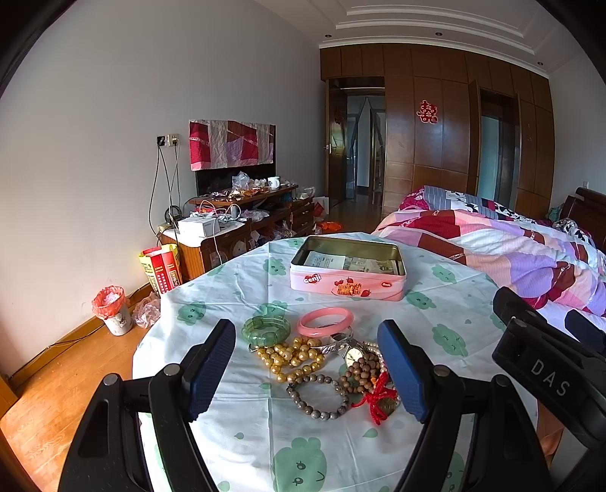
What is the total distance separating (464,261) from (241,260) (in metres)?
0.652

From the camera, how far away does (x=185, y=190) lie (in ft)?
4.868

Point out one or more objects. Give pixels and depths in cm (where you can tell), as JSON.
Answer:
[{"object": "open pink tin", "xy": [347, 271]}, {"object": "pink bangle", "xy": [325, 322]}, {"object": "cluttered wooden cabinet", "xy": [242, 223], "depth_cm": 140.6}, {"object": "red-corded coin charm", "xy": [380, 401], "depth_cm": 18.8}, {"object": "watch", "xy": [354, 354], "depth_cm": 24.7}, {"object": "grey bead bracelet", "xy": [317, 397]}]

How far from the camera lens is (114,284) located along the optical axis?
3.670 feet

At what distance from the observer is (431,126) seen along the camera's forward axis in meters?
2.404

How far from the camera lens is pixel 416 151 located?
2.668 metres

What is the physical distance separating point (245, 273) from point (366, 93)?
4.145 meters

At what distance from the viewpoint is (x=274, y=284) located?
1.395 feet

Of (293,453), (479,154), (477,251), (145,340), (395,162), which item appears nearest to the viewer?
(293,453)

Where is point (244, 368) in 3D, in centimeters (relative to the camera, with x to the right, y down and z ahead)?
(-7.0, 12.3, 24.2)

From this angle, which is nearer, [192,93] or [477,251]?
[477,251]

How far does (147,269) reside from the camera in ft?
3.986

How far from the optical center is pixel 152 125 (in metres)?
1.095

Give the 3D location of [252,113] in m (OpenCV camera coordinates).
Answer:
(-0.504, -1.408, 1.864)

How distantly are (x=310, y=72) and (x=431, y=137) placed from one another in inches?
75.16

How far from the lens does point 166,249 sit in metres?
1.269

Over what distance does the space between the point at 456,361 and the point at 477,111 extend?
3.221 meters

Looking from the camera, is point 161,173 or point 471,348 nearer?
point 471,348
